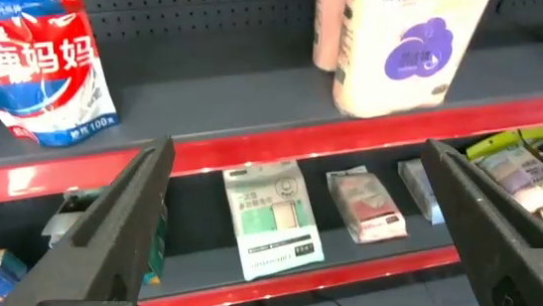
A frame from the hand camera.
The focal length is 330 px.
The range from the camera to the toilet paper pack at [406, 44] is 0.358 metres.
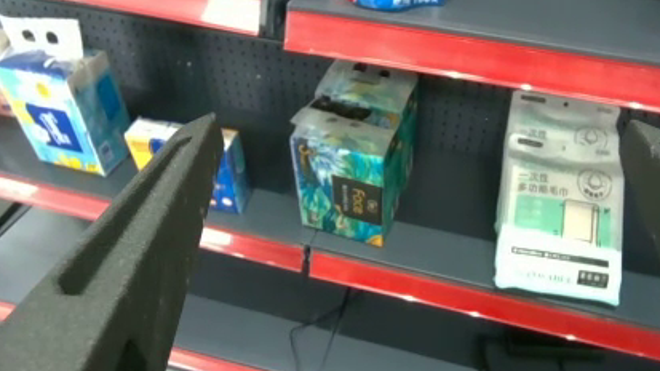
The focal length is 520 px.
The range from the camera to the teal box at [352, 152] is 0.670 metres.
